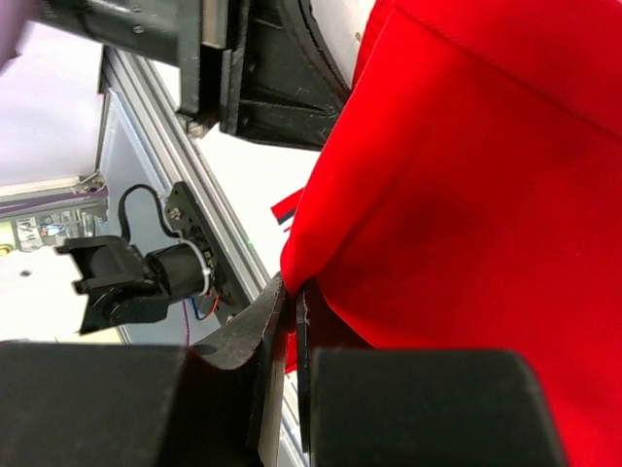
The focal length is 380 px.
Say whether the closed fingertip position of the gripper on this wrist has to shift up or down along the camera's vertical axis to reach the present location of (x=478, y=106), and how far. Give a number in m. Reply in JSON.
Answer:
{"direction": "up", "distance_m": 0.069}

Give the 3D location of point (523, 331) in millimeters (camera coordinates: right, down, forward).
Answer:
(90, 39, 161)

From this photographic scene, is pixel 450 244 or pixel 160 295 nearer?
pixel 450 244

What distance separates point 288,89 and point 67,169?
1.967ft

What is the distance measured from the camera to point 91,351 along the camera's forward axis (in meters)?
0.033

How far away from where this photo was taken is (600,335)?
14.9cm

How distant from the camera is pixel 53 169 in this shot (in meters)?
0.622

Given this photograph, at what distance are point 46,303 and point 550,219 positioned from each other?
34.8 cm

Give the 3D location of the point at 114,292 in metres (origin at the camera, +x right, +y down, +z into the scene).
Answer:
(-0.176, 0.047, 0.337)

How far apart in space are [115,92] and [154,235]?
20.7 centimetres

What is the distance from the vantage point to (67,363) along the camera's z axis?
32 mm

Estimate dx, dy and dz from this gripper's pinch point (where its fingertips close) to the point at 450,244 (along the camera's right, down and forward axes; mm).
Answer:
(67, -14, 15)

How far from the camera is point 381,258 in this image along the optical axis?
0.164 m

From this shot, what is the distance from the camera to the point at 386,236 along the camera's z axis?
0.531ft

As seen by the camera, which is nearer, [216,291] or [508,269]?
[508,269]

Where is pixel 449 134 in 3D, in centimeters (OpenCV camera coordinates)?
(5.6, -4.2, 15.2)

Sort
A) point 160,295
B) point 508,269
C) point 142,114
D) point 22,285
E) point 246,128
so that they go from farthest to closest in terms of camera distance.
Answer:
point 142,114 → point 160,295 → point 22,285 → point 246,128 → point 508,269

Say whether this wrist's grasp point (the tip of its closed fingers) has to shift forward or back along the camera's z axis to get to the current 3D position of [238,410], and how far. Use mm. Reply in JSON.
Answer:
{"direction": "back", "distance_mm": 96}

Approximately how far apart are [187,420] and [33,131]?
0.662 metres

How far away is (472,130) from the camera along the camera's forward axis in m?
0.151

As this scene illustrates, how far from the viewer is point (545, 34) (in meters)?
0.132

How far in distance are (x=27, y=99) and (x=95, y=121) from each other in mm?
99

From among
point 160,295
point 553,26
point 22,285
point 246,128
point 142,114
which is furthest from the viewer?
point 142,114

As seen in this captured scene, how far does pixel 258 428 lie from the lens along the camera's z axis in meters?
0.062

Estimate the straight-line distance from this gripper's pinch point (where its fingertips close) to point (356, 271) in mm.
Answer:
28

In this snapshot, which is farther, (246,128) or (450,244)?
(246,128)

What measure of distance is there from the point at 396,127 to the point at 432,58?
0.094ft
